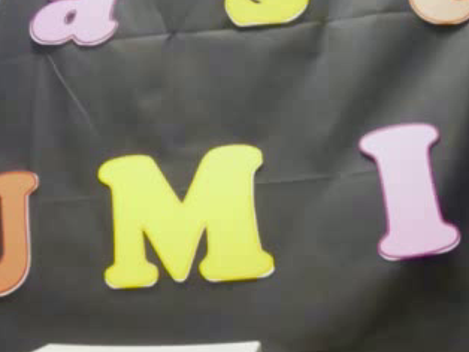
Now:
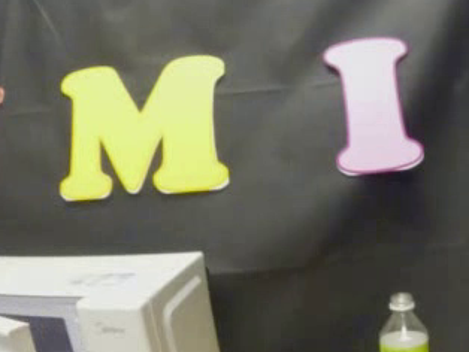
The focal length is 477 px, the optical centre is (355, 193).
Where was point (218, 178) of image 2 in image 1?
[264, 266]
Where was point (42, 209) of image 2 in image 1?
[87, 295]
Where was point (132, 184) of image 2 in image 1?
[178, 272]
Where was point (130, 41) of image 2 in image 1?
[166, 128]
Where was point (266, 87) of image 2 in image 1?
[305, 176]
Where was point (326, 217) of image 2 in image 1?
[370, 299]
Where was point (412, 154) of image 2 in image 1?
[450, 237]
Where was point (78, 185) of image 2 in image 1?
[123, 273]
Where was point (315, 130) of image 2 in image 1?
[356, 217]
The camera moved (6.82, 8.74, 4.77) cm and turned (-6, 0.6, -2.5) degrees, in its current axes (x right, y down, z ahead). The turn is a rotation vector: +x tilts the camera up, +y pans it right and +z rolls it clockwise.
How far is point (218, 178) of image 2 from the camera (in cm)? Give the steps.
In image 1: (264, 266)
Lens distortion: too large to triangulate
Estimated depth ≈ 87.6 cm
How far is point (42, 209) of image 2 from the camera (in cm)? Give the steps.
In image 1: (87, 295)
Lens distortion: too large to triangulate
Estimated depth ≈ 82.7 cm
